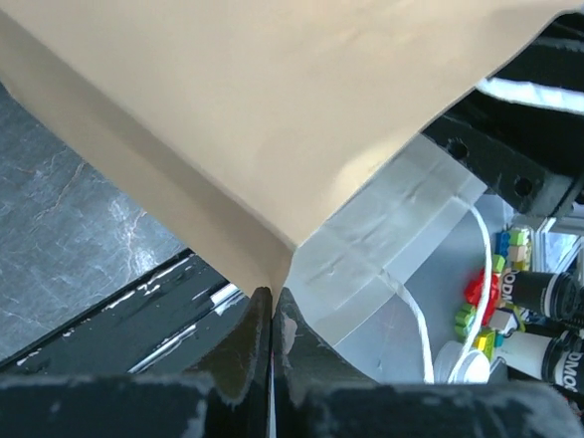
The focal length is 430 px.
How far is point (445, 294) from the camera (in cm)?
71.8
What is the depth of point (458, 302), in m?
0.75
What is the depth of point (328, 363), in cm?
8.1
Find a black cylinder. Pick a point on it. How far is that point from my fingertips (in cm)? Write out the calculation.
Where the fingertips would meet: at (271, 294), depth ≈ 14.9 cm
Black cylinder: at (541, 293), depth ≈ 76.6 cm
Ahead = object depth - fingertip depth = 76.6 - 14.9 = 61.7 cm
Right of the fingertips ≈ 47.6 cm
Down from the fingertips ≈ 7.6 cm
Total distance = sqrt(ahead^2 + right^2 + down^2) = sqrt(61.7^2 + 47.6^2 + 7.6^2) = 78.3 cm
